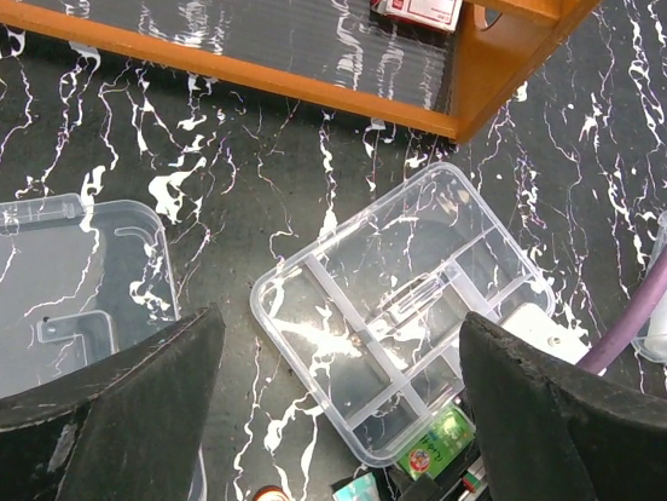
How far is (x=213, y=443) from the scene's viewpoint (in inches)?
12.51

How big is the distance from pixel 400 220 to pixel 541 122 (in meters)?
0.189

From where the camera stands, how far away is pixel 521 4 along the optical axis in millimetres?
274

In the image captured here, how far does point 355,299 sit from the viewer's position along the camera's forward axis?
1.206 ft

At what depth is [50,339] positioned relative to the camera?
0.315 m

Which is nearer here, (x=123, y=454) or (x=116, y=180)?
(x=123, y=454)

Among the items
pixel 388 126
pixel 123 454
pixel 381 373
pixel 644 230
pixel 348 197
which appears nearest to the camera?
pixel 123 454

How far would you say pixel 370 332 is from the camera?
14.25 inches

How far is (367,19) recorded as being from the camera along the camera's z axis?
1.468 ft

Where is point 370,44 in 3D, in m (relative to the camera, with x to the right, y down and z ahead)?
(0.034, -0.190, 0.440)

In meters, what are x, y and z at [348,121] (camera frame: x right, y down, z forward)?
(0.013, -0.111, 0.412)

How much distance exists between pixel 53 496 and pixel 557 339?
0.192 m

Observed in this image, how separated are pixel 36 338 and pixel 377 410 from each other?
0.785ft

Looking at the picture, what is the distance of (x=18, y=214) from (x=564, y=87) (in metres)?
0.498

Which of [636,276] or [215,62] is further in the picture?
[636,276]

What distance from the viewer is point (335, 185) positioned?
392mm

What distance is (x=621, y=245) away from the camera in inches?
17.20
